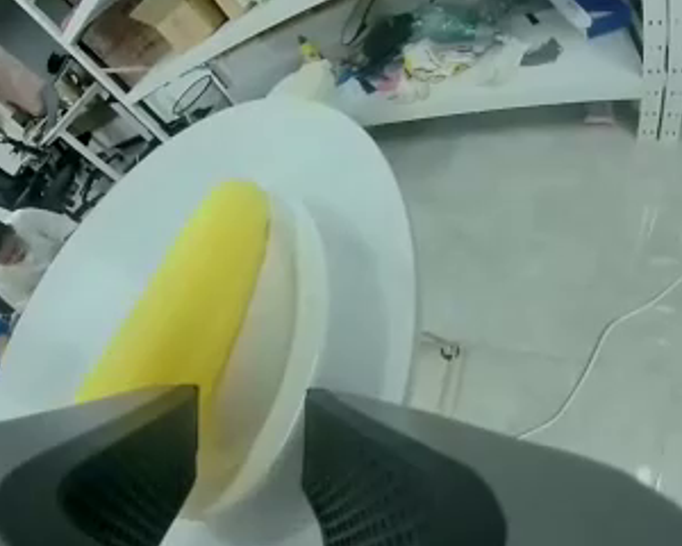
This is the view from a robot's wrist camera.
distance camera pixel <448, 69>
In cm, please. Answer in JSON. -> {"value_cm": 86.3}
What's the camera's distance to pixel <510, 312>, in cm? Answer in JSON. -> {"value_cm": 74.8}
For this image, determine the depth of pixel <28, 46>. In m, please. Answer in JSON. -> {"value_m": 1.276}
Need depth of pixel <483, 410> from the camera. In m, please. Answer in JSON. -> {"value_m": 0.681}
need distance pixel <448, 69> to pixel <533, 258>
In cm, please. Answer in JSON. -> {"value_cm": 53.6}
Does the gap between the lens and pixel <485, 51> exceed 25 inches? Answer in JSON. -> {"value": true}
